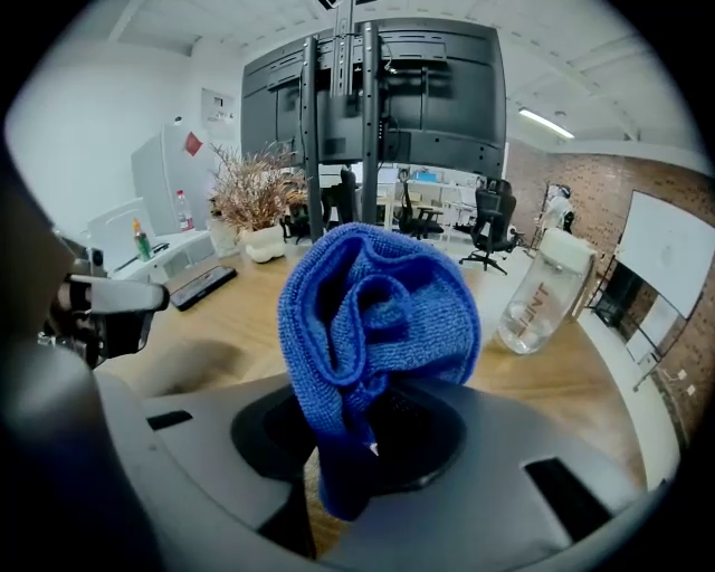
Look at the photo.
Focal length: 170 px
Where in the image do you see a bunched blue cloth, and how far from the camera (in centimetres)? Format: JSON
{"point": [373, 317], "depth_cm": 7.2}

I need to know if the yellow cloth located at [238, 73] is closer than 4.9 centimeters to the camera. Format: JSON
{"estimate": null}

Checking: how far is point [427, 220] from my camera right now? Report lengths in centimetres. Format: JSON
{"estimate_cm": 194.0}

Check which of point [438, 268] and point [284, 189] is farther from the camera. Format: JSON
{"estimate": "point [284, 189]"}

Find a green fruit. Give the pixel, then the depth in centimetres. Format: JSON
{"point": null, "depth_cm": null}

